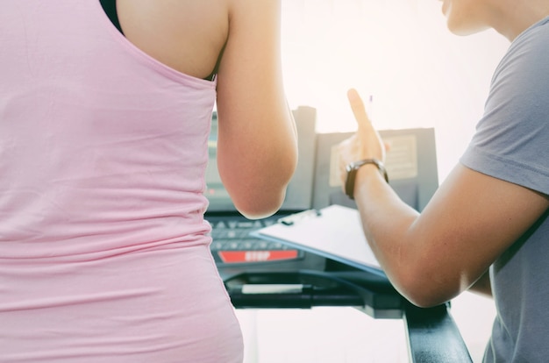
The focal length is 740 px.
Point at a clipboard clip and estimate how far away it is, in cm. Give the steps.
Location: (298, 217)
Edge pixels: (276, 221), (320, 211)
Size in the image = √((320 - 276)² + (221 - 211)²) = 45 px
True size ≈ 7.4 cm
Distance from the camera = focal length × true size / size in the image = 740 × 7.4 / 45 = 121.7 cm
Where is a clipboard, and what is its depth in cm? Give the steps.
Location: (325, 236)
Edge pixels: (252, 232), (376, 259)
Size in the image = √((376 - 252)² + (259 - 232)²) = 127 px
True size ≈ 19.6 cm
Distance from the camera = focal length × true size / size in the image = 740 × 19.6 / 127 = 114.2 cm
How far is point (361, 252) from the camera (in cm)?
107.8
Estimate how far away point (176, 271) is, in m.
0.778
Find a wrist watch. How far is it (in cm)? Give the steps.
Location: (355, 168)
Edge pixels: (345, 184), (381, 161)
Size in the image = √((381 - 345)² + (184 - 161)²) = 43 px
True size ≈ 6.3 cm
Distance from the camera = focal length × true size / size in the image = 740 × 6.3 / 43 = 108.4 cm
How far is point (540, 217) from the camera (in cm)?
83.5
